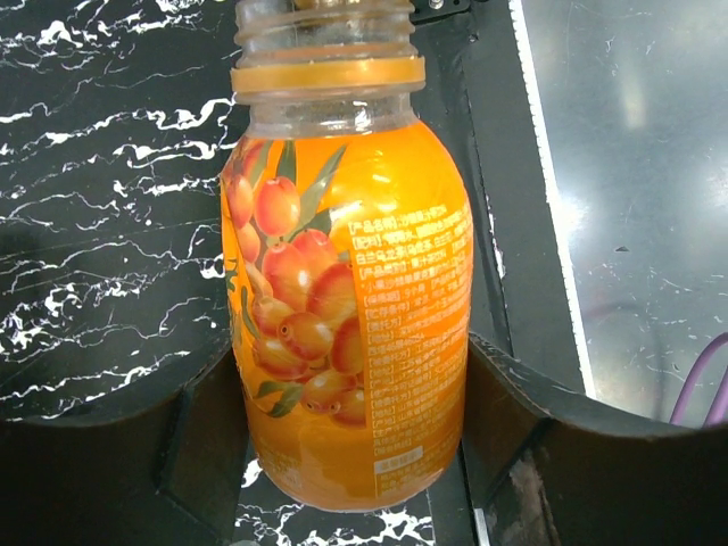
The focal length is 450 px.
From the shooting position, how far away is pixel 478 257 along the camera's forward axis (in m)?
0.438

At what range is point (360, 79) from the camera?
0.083 m

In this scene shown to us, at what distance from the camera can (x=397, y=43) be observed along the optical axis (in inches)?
3.43

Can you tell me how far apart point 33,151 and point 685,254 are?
27.85 inches

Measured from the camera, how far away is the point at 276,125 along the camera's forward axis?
0.287 ft

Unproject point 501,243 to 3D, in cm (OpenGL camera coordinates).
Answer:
(13.3, 3.3, -43.6)

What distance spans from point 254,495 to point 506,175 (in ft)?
1.361

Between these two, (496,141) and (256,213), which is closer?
(256,213)

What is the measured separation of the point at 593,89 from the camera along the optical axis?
43.4 cm

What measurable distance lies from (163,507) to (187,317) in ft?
1.401

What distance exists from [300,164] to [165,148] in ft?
1.552

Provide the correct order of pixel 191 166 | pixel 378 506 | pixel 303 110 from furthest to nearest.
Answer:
pixel 191 166 > pixel 378 506 > pixel 303 110

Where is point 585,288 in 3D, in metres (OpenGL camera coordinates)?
(0.211, -0.011, -0.424)

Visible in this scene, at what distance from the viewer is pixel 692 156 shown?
1.373ft

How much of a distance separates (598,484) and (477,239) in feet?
1.279

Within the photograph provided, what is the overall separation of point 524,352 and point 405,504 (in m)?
0.191

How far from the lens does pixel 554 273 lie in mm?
428

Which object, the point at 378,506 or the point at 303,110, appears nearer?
the point at 303,110

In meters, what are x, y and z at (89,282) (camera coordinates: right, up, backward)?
(-0.310, -0.006, -0.493)

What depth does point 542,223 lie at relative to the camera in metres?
0.432

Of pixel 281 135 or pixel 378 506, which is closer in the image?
pixel 281 135

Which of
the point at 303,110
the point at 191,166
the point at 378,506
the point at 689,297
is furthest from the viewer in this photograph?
the point at 191,166

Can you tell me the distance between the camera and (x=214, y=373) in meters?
0.101
